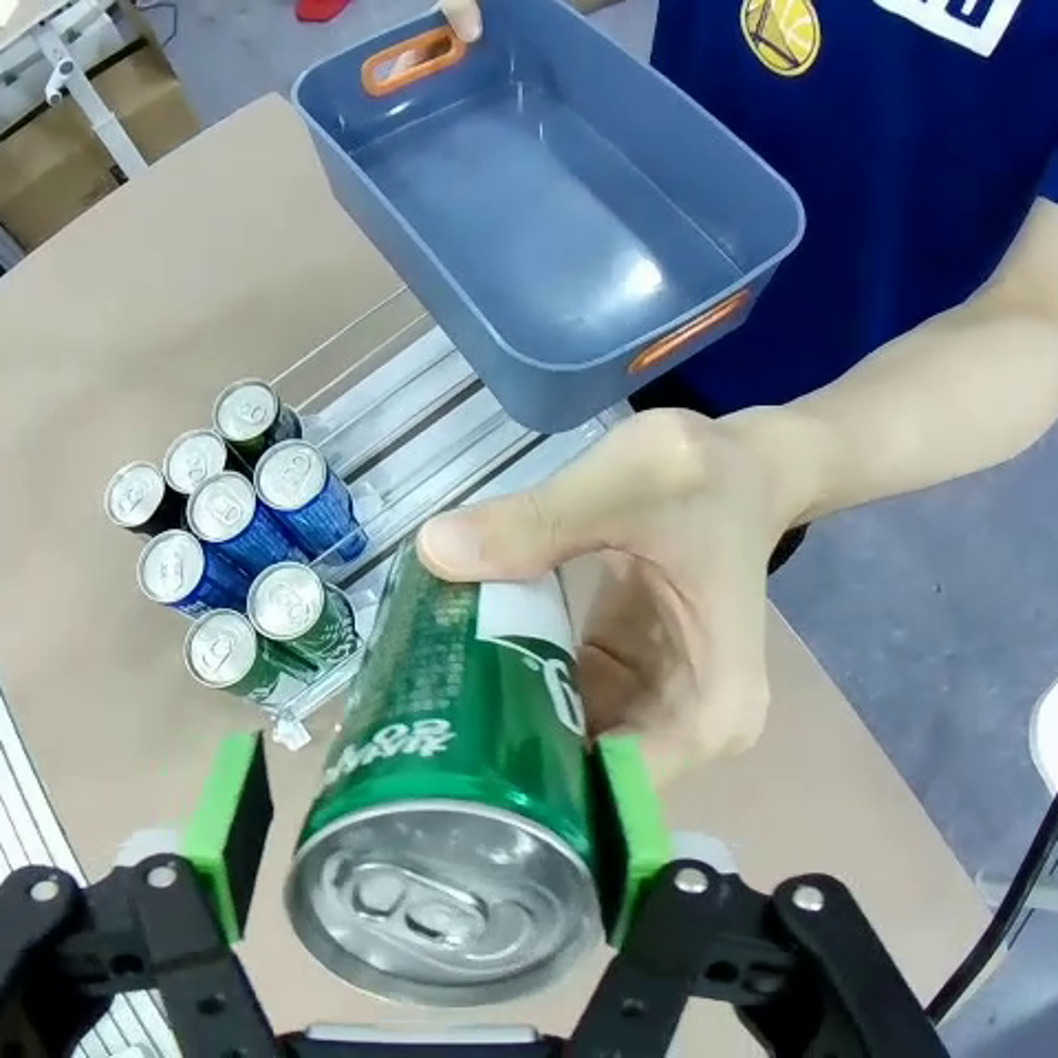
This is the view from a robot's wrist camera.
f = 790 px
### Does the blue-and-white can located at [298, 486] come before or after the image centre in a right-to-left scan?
after

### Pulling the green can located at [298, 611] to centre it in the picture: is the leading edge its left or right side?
right

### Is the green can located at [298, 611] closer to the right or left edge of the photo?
left

